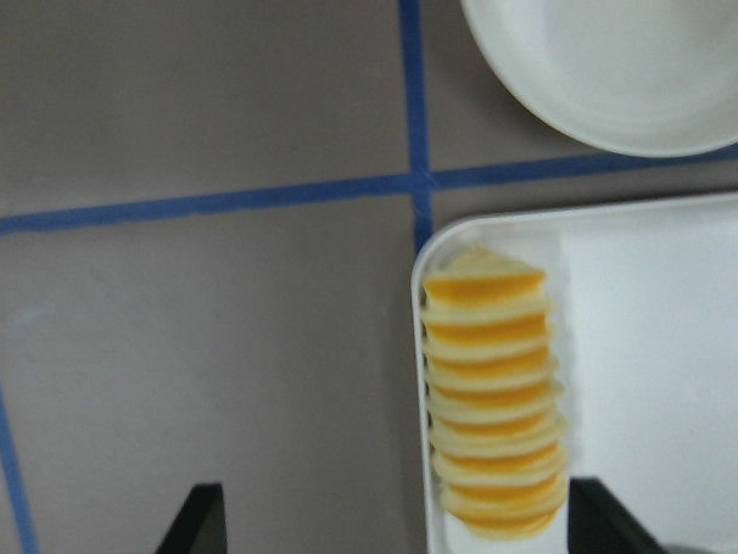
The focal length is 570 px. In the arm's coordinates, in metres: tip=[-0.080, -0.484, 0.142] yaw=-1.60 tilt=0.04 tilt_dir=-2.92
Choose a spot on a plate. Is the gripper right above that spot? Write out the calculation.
Plate: pixel (629, 76)
Spot straight below the gripper: (370, 357)
Offset right in the image ≈ 0.127 m
Offset up in the image ≈ 0.141 m
Image right, in the arm's axes = (cos(yaw), sin(yaw)) = (cos(-1.60), sin(-1.60)) = (-0.029, -1.000)
Image up, in the arm's axes = (-sin(yaw), cos(yaw)) = (1.000, -0.029)
Move = offset right × image right + offset up × image up = 0.127 × (-0.029, -1.000) + 0.141 × (1.000, -0.029) = (0.137, -0.131) m
New position = tip + move = (-0.080, -0.484) + (0.137, -0.131) = (0.057, -0.615) m
Length of the move = √(0.137² + (-0.131)²) = 0.190 m
Lined up (within 0.02 m)? 0.190 ≥ 0.02, so no
